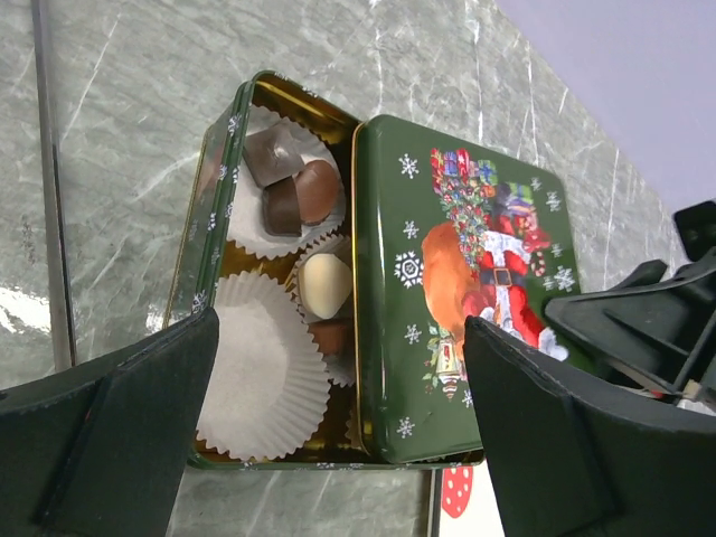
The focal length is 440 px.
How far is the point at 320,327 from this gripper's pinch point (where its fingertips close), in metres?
0.076

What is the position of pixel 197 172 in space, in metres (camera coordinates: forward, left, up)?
(0.220, 0.080, 0.050)

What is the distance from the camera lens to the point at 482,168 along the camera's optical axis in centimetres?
25.3

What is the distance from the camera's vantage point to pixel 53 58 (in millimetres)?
193

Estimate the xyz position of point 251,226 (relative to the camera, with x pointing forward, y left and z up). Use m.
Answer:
(0.213, 0.051, 0.022)

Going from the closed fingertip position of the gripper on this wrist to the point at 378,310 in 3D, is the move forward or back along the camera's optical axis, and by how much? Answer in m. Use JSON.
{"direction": "forward", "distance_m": 0.047}

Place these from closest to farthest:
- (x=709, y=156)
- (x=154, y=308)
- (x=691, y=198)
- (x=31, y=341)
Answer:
(x=31, y=341) < (x=154, y=308) < (x=709, y=156) < (x=691, y=198)

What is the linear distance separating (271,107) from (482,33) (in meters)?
0.331

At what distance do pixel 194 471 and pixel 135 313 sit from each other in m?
0.076

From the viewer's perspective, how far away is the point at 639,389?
0.872ft

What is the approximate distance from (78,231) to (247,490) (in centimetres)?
14.1

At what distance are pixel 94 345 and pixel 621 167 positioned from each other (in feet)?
2.294

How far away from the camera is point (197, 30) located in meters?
0.241

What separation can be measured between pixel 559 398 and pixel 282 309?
15.0cm

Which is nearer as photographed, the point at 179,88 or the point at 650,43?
the point at 179,88

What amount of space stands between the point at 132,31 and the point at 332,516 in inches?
10.70

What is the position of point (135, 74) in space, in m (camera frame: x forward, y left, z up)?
(0.215, 0.109, 0.098)

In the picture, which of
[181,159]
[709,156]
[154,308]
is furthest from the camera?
[709,156]

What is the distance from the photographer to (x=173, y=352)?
11.3cm

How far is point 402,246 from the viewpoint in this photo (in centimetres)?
20.9

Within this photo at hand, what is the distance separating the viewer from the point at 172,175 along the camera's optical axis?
216 mm

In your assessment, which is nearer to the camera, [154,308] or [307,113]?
[154,308]

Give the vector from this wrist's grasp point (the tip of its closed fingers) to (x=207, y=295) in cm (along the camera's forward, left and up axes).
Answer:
(1.4, 5.0, 0.9)

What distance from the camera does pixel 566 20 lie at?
49.2cm

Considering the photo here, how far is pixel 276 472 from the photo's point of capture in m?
0.220

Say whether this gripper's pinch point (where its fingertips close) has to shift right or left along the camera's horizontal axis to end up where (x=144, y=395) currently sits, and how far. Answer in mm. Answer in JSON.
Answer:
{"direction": "left", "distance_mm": 42}

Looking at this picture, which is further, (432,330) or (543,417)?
(432,330)
